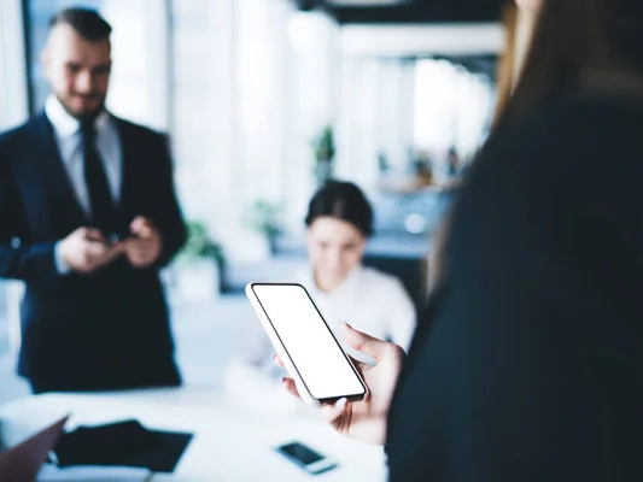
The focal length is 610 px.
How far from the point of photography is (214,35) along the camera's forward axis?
6.36m

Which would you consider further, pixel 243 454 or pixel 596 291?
pixel 243 454

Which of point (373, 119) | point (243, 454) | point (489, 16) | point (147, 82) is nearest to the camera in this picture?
point (243, 454)

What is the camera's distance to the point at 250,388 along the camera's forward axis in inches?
65.9

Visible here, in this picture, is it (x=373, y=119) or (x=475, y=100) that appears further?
(x=475, y=100)

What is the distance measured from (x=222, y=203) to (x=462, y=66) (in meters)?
11.6

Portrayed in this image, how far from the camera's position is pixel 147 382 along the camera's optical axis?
6.12 feet

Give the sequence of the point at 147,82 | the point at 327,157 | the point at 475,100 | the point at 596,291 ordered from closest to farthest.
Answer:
the point at 596,291 < the point at 147,82 < the point at 327,157 < the point at 475,100

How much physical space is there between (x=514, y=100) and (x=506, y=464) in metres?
0.27

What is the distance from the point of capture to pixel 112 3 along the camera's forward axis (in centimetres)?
492

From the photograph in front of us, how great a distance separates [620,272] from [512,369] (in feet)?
0.32

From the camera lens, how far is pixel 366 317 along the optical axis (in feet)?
7.14

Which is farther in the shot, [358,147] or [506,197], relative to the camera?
[358,147]

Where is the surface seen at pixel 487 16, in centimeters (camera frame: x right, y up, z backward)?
(303, 409, -1104)

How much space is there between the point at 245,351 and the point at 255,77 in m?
5.79

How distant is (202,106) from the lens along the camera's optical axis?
625 centimetres

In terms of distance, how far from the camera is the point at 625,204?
38 centimetres

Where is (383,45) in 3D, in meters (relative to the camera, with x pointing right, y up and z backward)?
(1.18, 3.77, -11.69)

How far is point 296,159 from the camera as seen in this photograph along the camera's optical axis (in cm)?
917

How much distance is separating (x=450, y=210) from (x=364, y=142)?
13.1 meters

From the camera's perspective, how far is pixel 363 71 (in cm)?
1266

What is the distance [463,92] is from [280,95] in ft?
43.7

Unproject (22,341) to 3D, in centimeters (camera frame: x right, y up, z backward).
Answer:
(-91, -31, -186)
